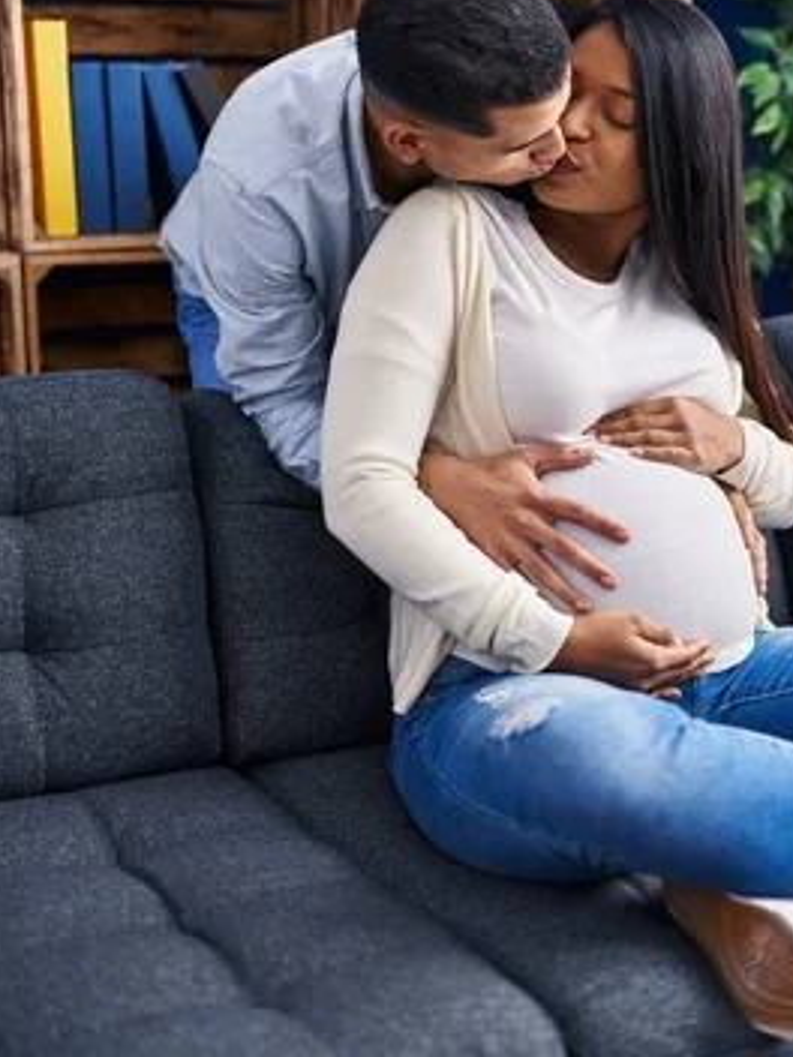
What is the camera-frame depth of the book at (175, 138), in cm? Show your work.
Edge pixels: (148, 64), (181, 192)
Real size across the line of sight: about 20.5 cm
Apparent size = sqrt((181 - 148)^2 + (192 - 64)^2) = 132 px
Focal length: about 1760 px
Distance = focal length * real size / apparent size = 1760 * 20.5 / 132 = 273.3 cm
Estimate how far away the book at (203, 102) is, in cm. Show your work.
Edge pixels: (179, 66), (206, 138)
Real size across the line of sight: about 12.0 cm
Apparent size = sqrt((206 - 179)^2 + (138 - 66)^2) = 77 px
Distance = focal length * real size / apparent size = 1760 * 12.0 / 77 = 274.3 cm
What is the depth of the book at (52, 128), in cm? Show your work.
Edge pixels: (45, 17), (57, 238)
Real size across the line of sight: about 33.1 cm
Apparent size = sqrt((57 - 45)^2 + (238 - 17)^2) = 221 px
Distance = focal length * real size / apparent size = 1760 * 33.1 / 221 = 263.6 cm
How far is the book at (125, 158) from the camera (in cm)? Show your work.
Edge pixels: (122, 62), (134, 233)
Real size across the line of sight: about 26.4 cm
Apparent size = sqrt((134 - 122)^2 + (233 - 62)^2) = 171 px
Distance = focal length * real size / apparent size = 1760 * 26.4 / 171 = 271.7 cm
